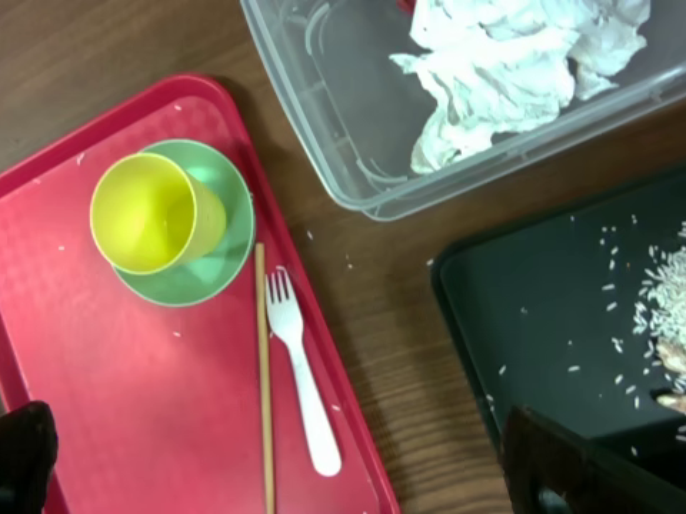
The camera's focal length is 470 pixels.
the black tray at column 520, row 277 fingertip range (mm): 283
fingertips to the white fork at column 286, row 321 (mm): 258
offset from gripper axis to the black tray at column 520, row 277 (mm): right: 168 / down: 76
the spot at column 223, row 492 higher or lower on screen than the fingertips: lower
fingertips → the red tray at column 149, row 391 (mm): 326
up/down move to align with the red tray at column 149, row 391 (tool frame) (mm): down: 196
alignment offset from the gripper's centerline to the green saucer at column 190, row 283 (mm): left: 65 / down: 88
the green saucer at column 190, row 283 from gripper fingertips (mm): 253
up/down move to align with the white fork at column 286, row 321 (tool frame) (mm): down: 121
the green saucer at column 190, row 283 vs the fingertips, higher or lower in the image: higher
